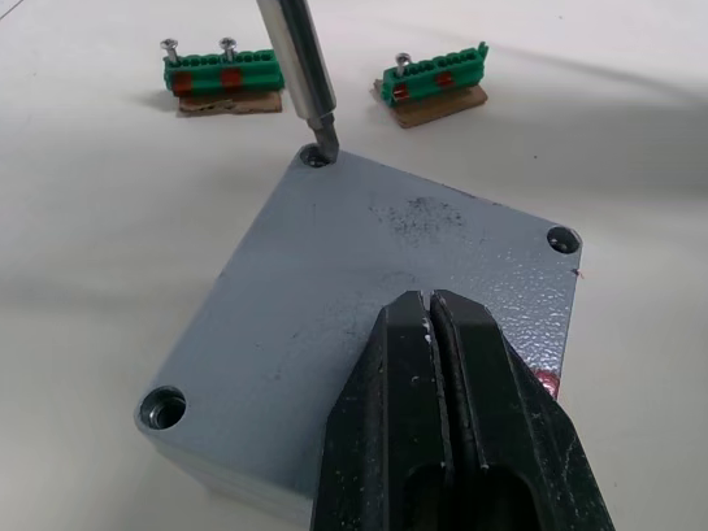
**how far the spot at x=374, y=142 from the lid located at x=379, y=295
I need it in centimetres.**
11.5 centimetres

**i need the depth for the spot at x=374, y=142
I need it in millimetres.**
208 millimetres

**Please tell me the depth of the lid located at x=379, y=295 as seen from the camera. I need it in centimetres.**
10.8 centimetres

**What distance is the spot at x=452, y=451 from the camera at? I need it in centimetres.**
6.3 centimetres

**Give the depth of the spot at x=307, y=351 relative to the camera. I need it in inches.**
3.9 inches

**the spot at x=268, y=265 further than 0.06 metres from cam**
yes

